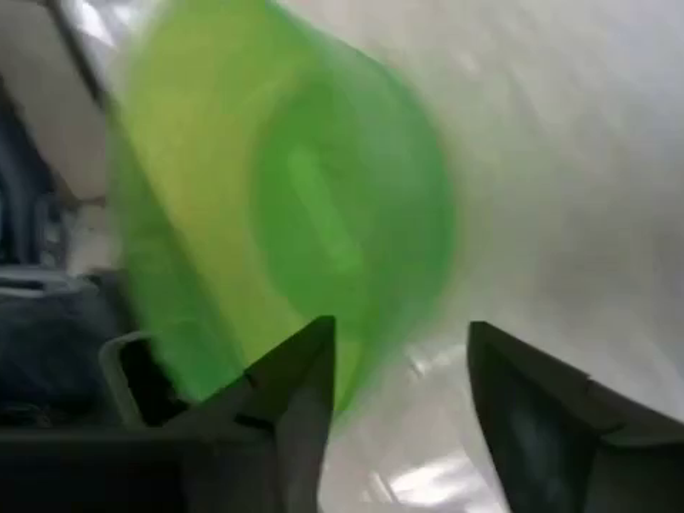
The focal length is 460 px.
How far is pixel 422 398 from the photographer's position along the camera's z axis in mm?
150

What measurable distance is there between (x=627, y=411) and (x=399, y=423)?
10.6 centimetres

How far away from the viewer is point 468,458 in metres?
0.139

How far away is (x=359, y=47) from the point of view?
14.7cm

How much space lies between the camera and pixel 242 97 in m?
0.175

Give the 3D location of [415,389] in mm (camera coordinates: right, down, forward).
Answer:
(24, 44, 152)

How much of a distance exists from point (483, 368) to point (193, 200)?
13.8cm

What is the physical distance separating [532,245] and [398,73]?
0.065 m

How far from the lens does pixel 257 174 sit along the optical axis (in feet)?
0.593

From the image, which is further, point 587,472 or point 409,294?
point 409,294

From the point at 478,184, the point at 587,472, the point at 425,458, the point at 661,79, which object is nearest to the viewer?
the point at 587,472

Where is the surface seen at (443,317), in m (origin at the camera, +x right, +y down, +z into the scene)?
(0.031, 0.018, 0.139)

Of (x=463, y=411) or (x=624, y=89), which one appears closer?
(x=624, y=89)

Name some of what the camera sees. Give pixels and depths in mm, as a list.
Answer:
- small lime-green bowl [287, 201]: 176 mm

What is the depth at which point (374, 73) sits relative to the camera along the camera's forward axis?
14.2 cm

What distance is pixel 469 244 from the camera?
0.128 m

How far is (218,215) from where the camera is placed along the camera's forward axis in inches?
7.30

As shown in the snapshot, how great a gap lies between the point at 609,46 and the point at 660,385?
74 mm
